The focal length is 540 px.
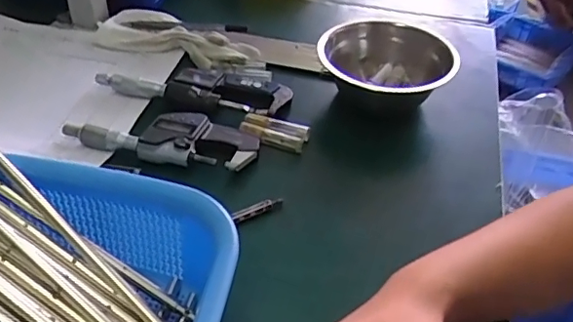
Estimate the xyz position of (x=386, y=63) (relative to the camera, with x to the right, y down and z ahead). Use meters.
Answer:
(0.097, -0.094, 0.527)

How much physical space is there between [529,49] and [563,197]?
1584 mm

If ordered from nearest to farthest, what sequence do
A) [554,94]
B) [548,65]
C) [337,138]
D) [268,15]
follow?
[337,138]
[268,15]
[554,94]
[548,65]

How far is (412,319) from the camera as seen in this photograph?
26.4 centimetres

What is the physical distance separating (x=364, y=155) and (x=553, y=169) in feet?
2.417

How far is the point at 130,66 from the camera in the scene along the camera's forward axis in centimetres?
53.8

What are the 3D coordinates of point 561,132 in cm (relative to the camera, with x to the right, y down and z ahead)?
(51.9, -5.4, 102.4)

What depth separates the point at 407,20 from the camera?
0.656m

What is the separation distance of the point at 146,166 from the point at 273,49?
0.658 ft

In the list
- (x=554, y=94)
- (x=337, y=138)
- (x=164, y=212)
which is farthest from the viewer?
(x=554, y=94)

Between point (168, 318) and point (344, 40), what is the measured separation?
318 mm

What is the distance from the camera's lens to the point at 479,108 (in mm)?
524

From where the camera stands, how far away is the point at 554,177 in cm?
107.3

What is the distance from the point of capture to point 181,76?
506 millimetres

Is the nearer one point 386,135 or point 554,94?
point 386,135

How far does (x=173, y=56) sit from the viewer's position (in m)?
0.559

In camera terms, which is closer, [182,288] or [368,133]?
[182,288]

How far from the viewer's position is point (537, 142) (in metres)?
1.040

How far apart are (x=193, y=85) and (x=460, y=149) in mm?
253

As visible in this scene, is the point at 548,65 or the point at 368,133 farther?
the point at 548,65

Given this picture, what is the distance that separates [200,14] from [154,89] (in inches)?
9.21

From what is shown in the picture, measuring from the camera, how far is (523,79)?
5.627ft

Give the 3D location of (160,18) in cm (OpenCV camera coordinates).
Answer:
(-13.3, -15.0, 57.3)
